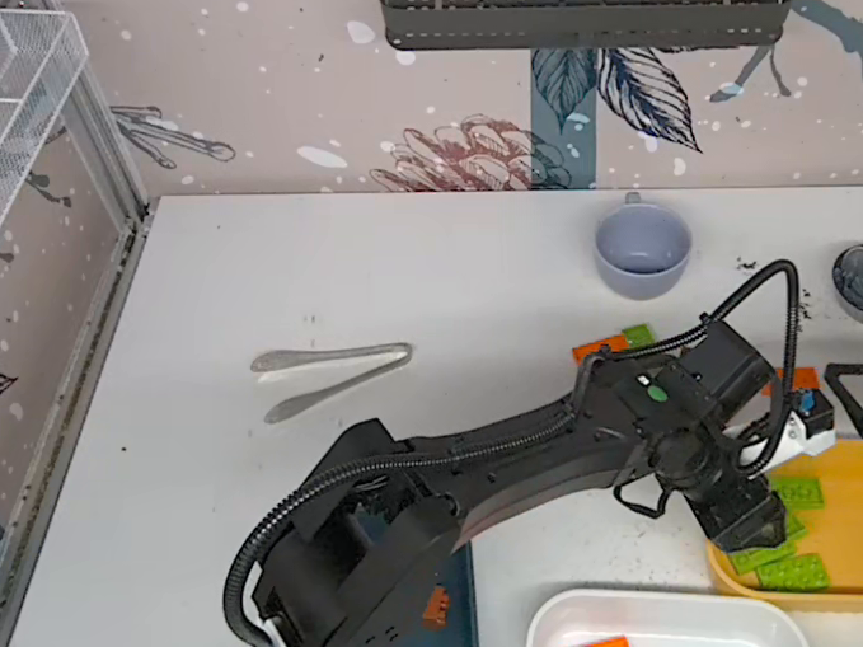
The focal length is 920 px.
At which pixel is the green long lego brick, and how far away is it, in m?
(807, 570), 0.898 m
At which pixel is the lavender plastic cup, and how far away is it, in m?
(643, 248), 1.153 m
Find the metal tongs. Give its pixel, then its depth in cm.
(403, 351), 108.6 cm
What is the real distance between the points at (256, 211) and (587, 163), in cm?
45.3
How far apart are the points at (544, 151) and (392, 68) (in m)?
0.236
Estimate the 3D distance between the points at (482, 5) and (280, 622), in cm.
74.9
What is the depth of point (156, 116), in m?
1.197
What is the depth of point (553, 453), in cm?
59.2
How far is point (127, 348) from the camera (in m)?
1.109
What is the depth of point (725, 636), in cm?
85.6
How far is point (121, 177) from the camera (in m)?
1.238
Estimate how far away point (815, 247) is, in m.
1.180
